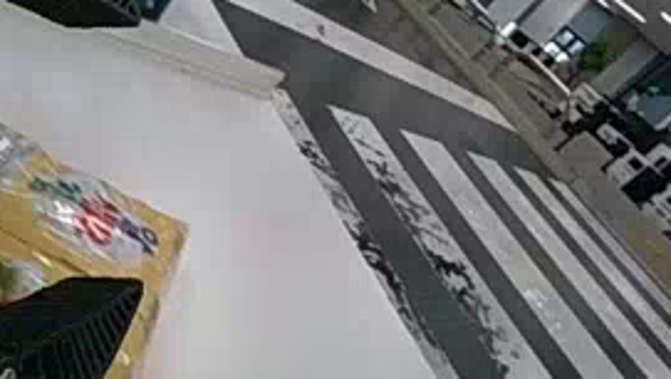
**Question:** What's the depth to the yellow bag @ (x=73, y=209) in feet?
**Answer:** 1 ft

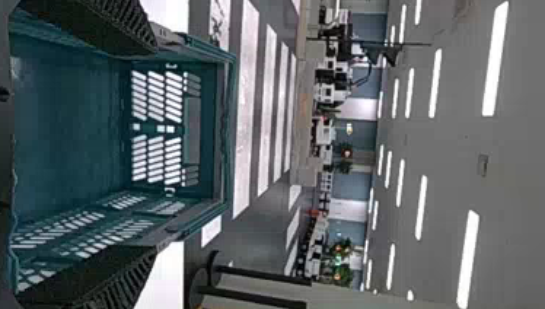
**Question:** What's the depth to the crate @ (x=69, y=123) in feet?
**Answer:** 1 ft

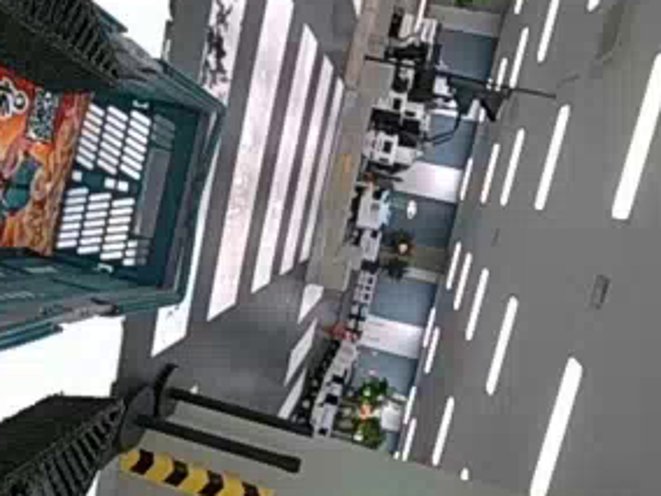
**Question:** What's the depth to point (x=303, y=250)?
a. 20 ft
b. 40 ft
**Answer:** a.

